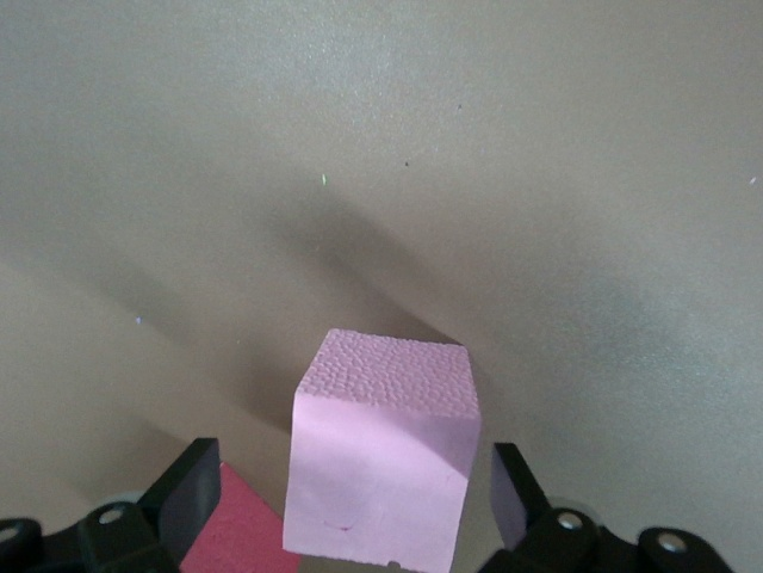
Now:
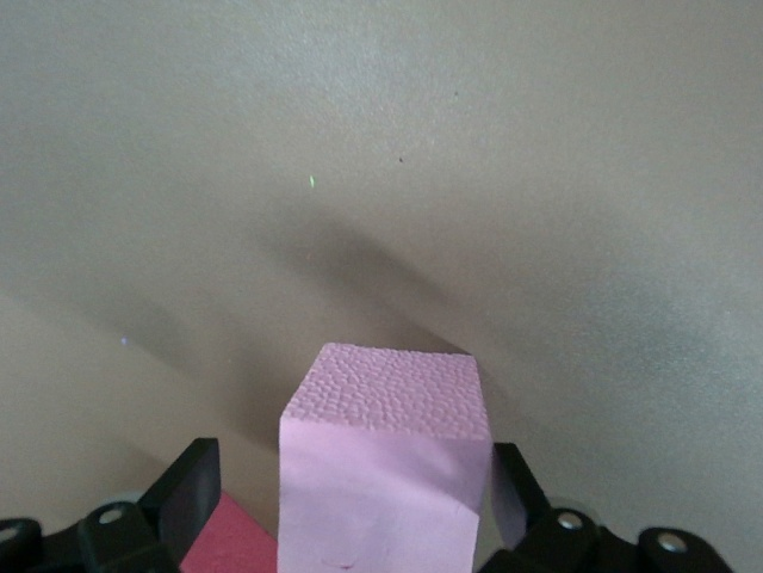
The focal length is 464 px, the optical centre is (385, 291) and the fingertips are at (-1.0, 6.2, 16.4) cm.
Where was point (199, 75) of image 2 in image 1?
[223, 76]
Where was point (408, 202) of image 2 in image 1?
[411, 203]
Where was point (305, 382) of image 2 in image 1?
[314, 363]
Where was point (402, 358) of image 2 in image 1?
[401, 346]
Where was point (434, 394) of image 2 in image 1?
[431, 378]
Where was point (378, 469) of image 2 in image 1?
[380, 441]
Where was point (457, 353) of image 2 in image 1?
[450, 344]
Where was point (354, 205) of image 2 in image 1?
[362, 204]
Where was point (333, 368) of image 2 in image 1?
[338, 351]
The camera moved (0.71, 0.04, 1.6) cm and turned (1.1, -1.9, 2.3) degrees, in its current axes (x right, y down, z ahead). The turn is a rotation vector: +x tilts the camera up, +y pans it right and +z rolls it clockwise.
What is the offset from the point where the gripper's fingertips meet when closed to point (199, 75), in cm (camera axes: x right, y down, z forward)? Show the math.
Match in image 1: (223, 76)
Lens distortion: small
With the camera's turn undone = (223, 76) rotated by (-1.1, 1.9, -2.3) degrees = (233, 95)
Parallax in x = 233 − 199 = 34 px
Pixels from centre = 233 − 385 = -152 px
Depth = (focal length × move right − pixels from centre × move ahead) / parallax = (464 × 0.71 − (-152) × 1.6) / 34 = (329.44 − (-243.2)) / 34 = 572.64 / 34 = 16.8 cm
Right of the camera = (x − centre x) × depth / focal length = (199 − 385) × 16.8 / 464 = -6.7 cm
Down from the camera = (y − centre y) × depth / focal length = (75 − 291) × 16.8 / 464 = -7.8 cm
Offset = (right, down, depth) − fingertips = (-6.7, -7.8, 16.8) − (-1.0, 6.2, 16.4) = (-5.7, -14.0, 0.4) cm
Between the fingers? no
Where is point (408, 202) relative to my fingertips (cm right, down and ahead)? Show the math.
Match in image 1: (411, 203)
Lens distortion: small
With the camera's turn undone = (411, 203) rotated by (-1.1, 1.9, -2.3) degrees = (423, 211)
Parallax in x = 423 − 408 = 15 px
Pixels from centre = 423 − 385 = 38 px
Depth = (focal length × move right − pixels from centre × move ahead) / parallax = (464 × 0.71 − 38 × 1.6) / 15 = (329.44 − 60.8) / 15 = 268.64 / 15 = 17.9 cm
Right of the camera = (x − centre x) × depth / focal length = (408 − 385) × 17.9 / 464 = 0.9 cm
Down from the camera = (y − centre y) × depth / focal length = (202 − 291) × 17.9 / 464 = -3.4 cm
Offset = (right, down, depth) − fingertips = (0.9, -3.4, 17.9) − (-1.0, 6.2, 16.4) = (1.9, -9.6, 1.5) cm
Between the fingers? no
